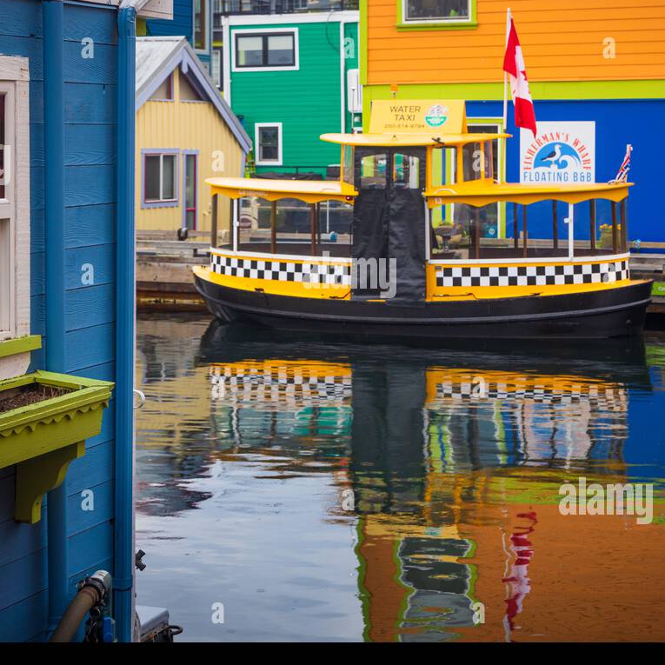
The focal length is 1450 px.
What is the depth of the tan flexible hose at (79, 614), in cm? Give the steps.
Endpoints: (95, 586), (57, 643)
True span ~ 31.8 cm
Apparent span = sqrt((95 - 57)**2 + (643 - 586)**2) = 69 px
Distance from the camera = focal length * true span / apparent span = 1450 * 31.8 / 69 = 668.3 cm
